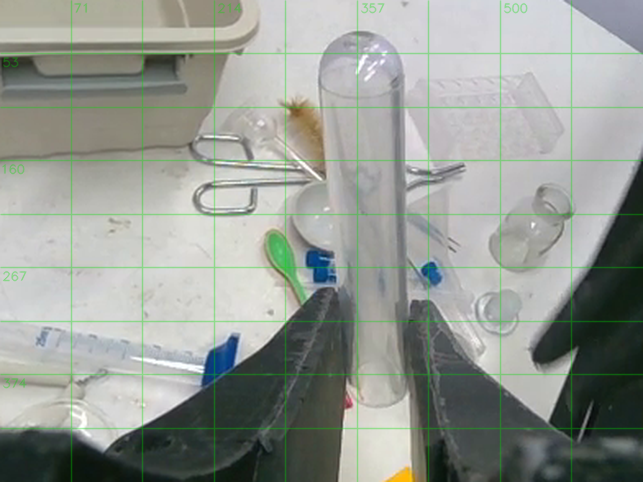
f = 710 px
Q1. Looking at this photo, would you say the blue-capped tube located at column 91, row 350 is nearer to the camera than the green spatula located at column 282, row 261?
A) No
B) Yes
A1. B

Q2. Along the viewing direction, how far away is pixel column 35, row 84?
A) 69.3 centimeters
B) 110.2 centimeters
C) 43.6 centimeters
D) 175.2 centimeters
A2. C

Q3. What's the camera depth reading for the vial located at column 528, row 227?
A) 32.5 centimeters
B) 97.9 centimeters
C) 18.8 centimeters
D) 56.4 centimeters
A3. D

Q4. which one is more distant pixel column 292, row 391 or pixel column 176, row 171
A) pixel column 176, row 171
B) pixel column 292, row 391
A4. A

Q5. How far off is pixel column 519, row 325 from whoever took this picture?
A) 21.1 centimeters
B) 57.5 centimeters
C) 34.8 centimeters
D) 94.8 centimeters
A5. B

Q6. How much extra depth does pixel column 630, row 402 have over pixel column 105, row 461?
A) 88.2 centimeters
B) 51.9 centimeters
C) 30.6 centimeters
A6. B

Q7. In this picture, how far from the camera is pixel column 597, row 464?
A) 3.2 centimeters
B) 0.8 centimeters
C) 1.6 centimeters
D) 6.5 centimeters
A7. A

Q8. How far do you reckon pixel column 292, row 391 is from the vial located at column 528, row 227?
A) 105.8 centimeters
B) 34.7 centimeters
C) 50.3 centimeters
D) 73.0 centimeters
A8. C

